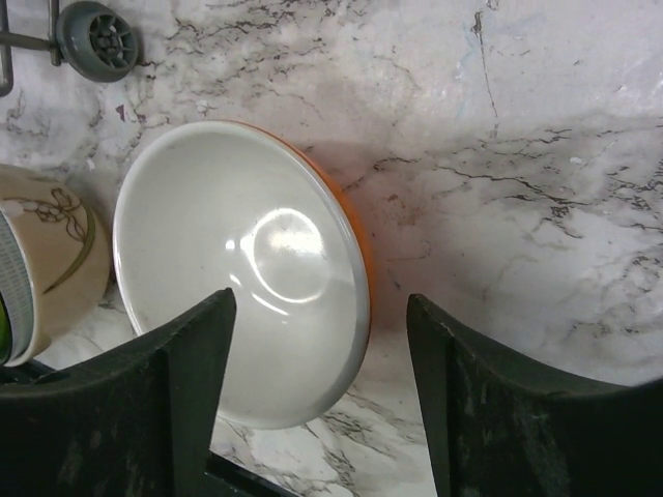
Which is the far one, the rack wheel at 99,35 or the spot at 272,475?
spot at 272,475
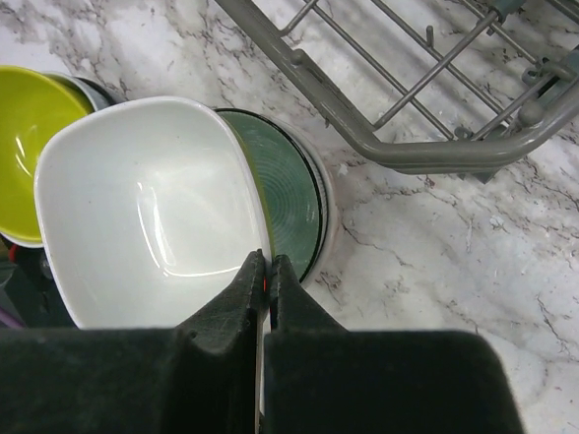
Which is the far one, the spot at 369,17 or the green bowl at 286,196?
spot at 369,17
